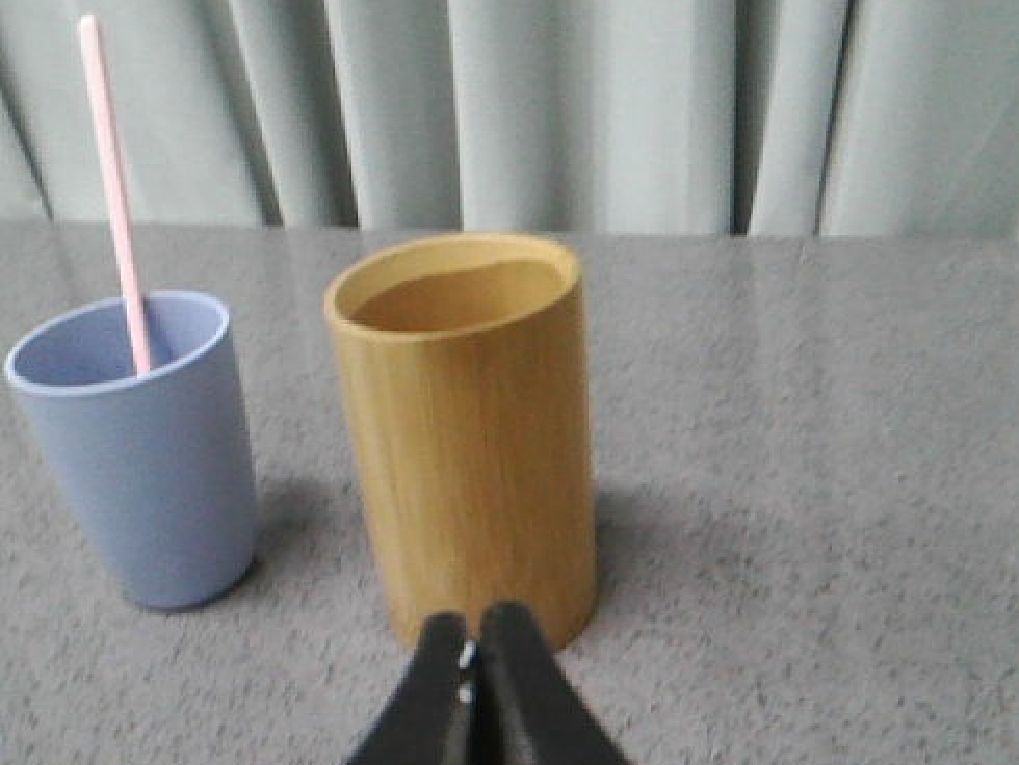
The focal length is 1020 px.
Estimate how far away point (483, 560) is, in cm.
32.8
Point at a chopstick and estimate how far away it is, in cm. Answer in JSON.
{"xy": [115, 181], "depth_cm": 39.9}
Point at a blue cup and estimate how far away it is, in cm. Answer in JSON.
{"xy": [142, 450], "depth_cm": 35.2}
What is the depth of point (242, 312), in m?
0.650
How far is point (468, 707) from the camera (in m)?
0.093
